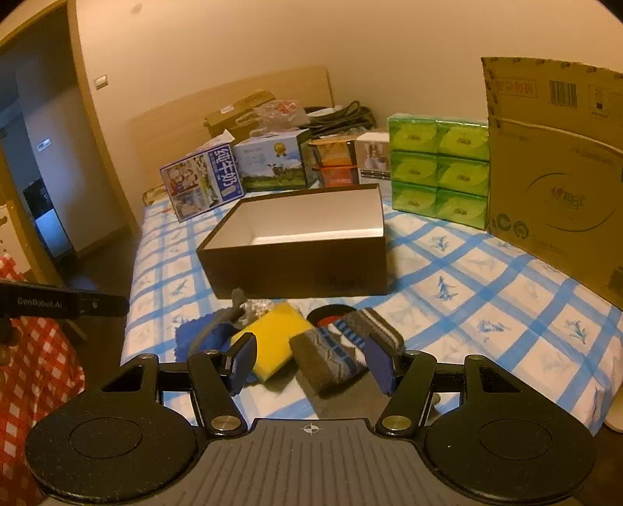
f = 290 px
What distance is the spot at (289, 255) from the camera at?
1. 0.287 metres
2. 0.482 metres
2.
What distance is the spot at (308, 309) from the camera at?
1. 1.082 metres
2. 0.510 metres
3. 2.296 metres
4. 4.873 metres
2.
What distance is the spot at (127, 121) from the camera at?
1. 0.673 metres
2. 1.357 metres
2.
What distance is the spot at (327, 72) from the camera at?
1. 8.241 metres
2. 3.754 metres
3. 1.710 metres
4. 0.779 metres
3.
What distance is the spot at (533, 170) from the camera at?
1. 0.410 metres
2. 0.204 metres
1.
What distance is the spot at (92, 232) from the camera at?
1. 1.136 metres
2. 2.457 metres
2.
